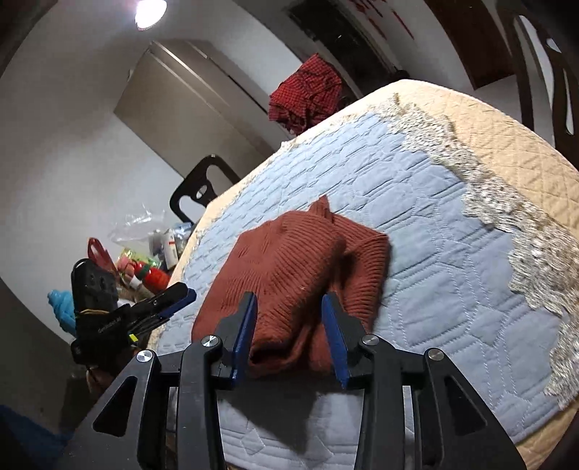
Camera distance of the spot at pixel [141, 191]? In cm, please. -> 112.6
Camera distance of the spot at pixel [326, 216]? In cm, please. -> 23.9
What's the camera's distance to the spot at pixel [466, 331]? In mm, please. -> 94
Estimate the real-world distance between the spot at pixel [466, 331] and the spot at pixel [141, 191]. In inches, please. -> 58.5
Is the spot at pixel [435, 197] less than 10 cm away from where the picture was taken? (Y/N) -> N
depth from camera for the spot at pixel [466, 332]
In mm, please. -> 94
